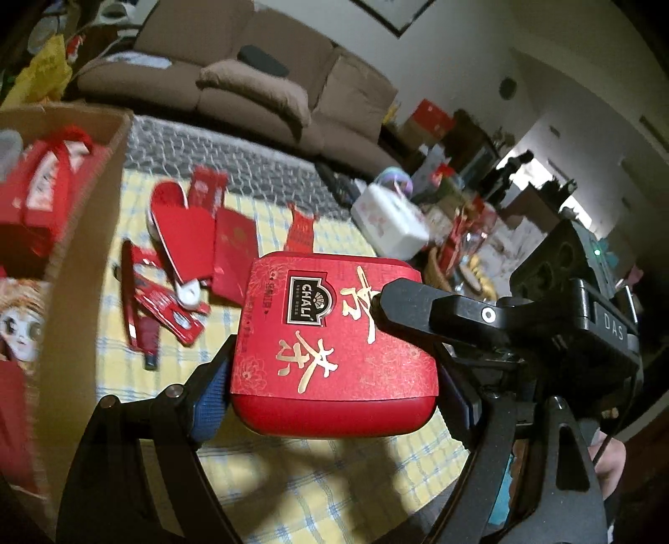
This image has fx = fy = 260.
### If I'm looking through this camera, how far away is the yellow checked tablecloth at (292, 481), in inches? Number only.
7.2

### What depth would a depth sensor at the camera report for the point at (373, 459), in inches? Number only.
9.5

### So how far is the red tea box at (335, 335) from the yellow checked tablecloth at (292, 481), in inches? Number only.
8.1

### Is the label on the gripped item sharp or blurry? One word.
Sharp

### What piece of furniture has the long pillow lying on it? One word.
Sofa

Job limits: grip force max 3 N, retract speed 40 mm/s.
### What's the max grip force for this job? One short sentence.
The max grip force is 3 N.

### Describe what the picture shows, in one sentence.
A black gripper holds a red box with gold characters above a table with a checked cloth, with other red items, a cardboard box and a sofa around it.

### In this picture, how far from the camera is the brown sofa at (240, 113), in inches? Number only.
33.7

